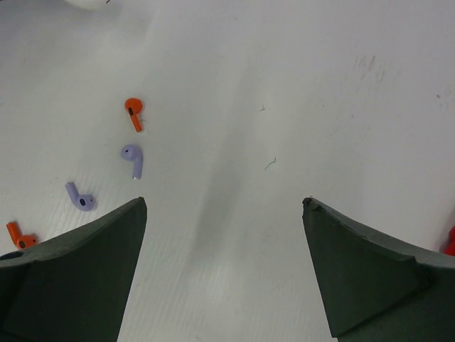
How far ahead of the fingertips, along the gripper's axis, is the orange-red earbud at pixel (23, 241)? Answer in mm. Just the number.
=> 19
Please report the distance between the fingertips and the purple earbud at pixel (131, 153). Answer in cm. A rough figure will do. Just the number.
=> 14
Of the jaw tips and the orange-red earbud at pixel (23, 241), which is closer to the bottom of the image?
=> the orange-red earbud at pixel (23, 241)
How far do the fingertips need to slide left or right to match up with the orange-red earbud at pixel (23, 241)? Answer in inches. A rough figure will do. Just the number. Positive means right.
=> -7
